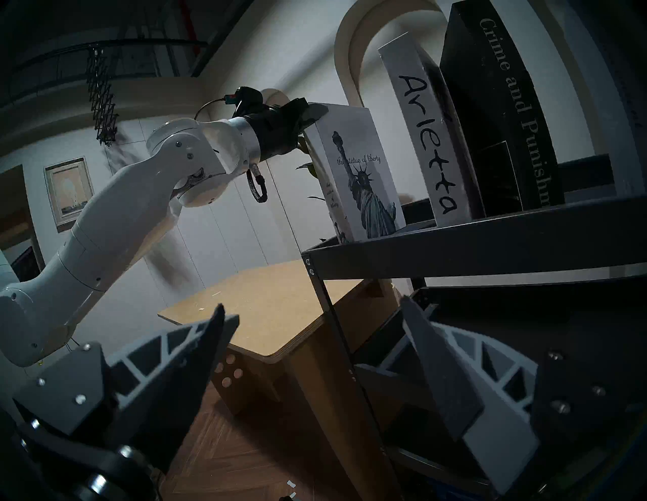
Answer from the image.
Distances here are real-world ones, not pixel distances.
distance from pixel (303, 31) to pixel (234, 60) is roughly 0.9 metres
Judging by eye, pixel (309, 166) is 1.7 metres from the camera.
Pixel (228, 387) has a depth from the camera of 1.4 metres.
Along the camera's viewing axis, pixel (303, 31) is 1.6 metres out.
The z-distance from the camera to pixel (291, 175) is 2.5 metres.
